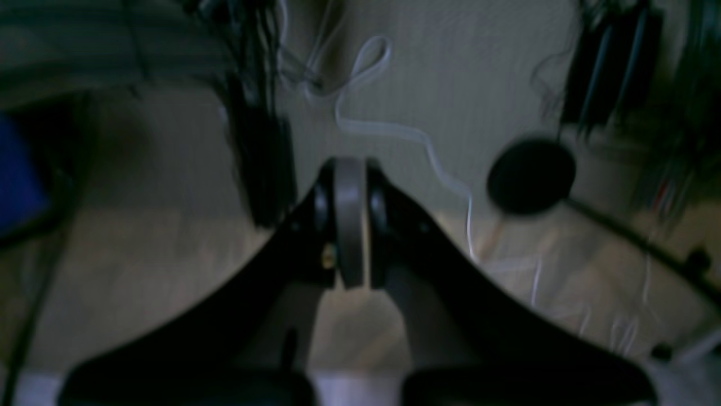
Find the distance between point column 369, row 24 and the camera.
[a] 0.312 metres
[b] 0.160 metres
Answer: [a] 0.312 metres
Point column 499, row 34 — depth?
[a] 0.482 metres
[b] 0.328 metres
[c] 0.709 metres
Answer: [b] 0.328 metres
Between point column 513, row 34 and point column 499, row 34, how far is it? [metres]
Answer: 0.015 metres
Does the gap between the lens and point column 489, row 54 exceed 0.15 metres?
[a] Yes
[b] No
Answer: [a] Yes
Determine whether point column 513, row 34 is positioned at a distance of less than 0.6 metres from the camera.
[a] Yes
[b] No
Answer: [a] Yes
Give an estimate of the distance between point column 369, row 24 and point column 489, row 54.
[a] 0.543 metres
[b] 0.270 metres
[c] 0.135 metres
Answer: [c] 0.135 metres
